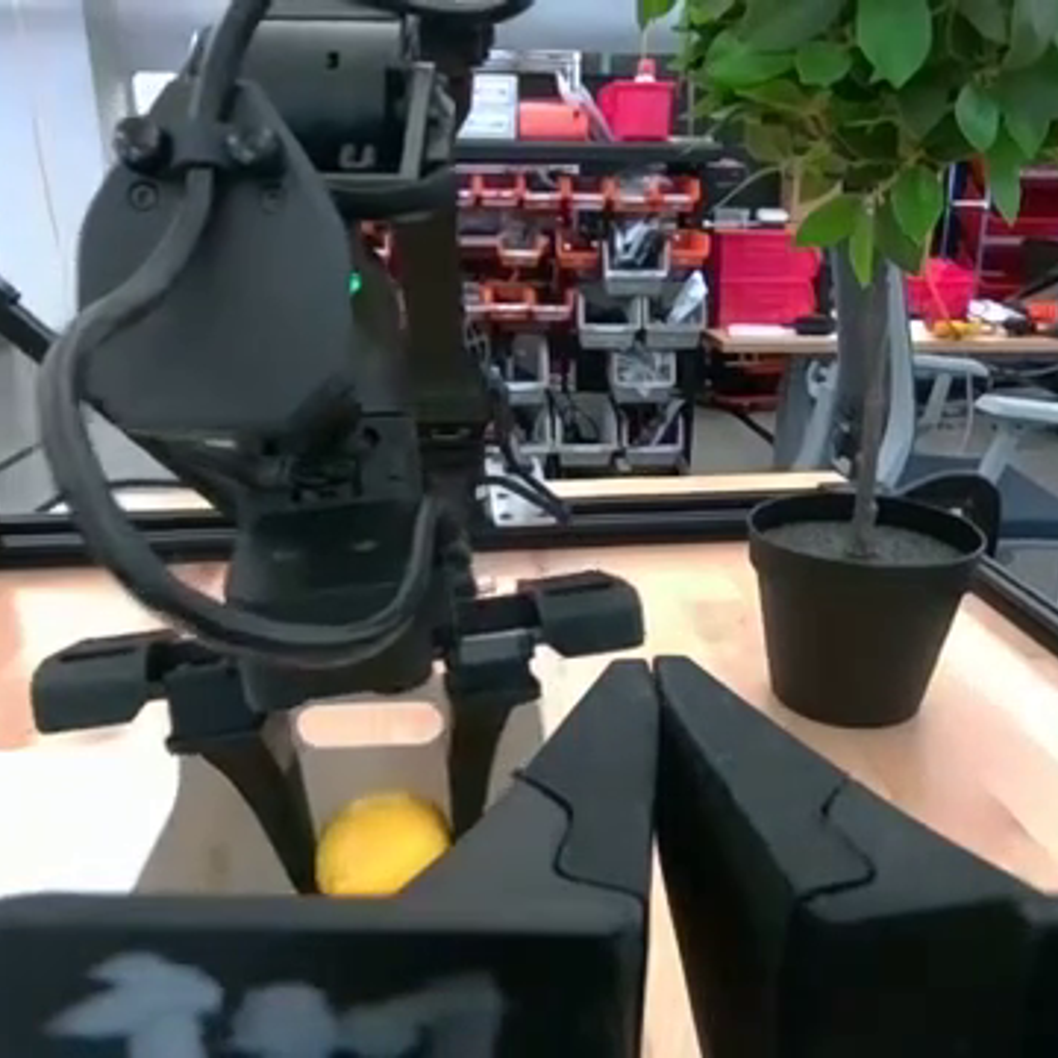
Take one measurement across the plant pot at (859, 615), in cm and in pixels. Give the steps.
Real span: about 9.4 cm
Opposite edges: (762, 611), (956, 611)
Apparent span = 956 - 762 = 194 px
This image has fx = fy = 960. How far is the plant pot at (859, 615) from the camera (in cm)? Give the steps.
Depth = focal length * real span / apparent span = 960 * 9.4 / 194 = 46.5 cm
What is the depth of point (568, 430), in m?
2.542
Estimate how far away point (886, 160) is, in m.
0.378
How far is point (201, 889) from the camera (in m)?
0.340
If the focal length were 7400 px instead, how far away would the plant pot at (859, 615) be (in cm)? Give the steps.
Depth = focal length * real span / apparent span = 7400 * 9.4 / 194 = 358.6 cm
